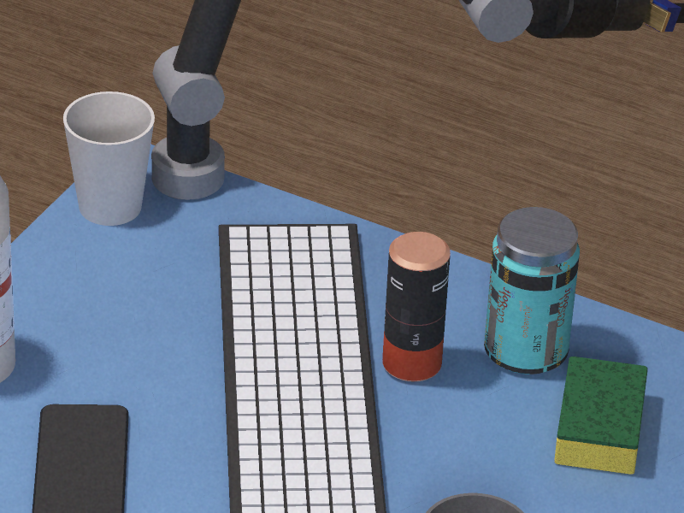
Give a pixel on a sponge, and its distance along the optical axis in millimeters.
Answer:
[601, 415], 2505 millimeters

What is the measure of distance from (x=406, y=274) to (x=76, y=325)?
0.32 metres

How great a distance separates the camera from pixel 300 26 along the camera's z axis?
14.696ft

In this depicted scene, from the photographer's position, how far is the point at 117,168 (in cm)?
269.3

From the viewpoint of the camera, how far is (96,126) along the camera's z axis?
9.018 feet

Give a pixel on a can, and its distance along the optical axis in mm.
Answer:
[415,306], 2525 mm

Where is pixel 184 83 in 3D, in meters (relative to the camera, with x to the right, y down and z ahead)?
(-0.146, -0.160, 2.697)

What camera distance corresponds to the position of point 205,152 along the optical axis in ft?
9.09

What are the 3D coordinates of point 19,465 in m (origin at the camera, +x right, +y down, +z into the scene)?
(-0.274, 0.178, 2.480)

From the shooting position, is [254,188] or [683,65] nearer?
[254,188]

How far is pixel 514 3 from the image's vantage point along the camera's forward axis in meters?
2.63

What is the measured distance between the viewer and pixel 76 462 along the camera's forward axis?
97.40 inches

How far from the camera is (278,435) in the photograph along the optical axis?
249.7 centimetres

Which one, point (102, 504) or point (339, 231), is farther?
point (339, 231)

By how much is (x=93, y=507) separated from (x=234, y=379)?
19.7cm

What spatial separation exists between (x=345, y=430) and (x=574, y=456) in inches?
7.79

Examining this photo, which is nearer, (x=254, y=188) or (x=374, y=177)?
(x=254, y=188)

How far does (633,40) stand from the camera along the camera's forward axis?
4482 mm

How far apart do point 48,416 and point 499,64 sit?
2009 mm
